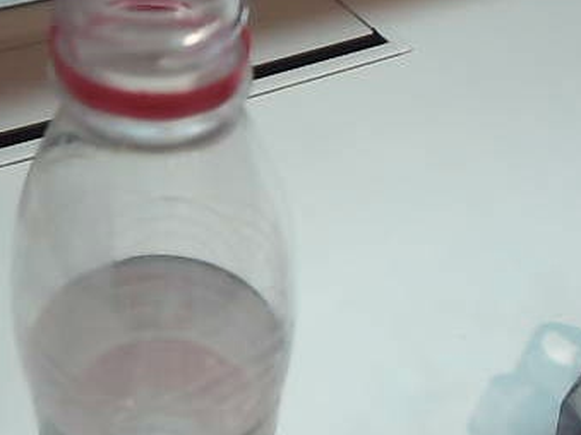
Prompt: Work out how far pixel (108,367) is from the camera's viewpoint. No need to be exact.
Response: Approximately 0.16 m

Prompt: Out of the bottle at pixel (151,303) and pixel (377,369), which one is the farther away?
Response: Pixel (377,369)

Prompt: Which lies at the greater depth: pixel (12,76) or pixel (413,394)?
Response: Pixel (12,76)

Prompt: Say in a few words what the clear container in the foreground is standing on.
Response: A white surface

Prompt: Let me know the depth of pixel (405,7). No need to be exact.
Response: Approximately 0.60 m

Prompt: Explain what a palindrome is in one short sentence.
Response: A palindrome is a word or phrase that reads the same forwards and backwards.

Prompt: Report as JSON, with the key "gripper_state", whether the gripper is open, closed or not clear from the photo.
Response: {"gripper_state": "not clear from the photo"}

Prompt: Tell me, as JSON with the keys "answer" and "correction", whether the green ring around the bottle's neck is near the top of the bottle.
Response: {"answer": "yes, the ring is near the top", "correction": "the ring is red, not green"}

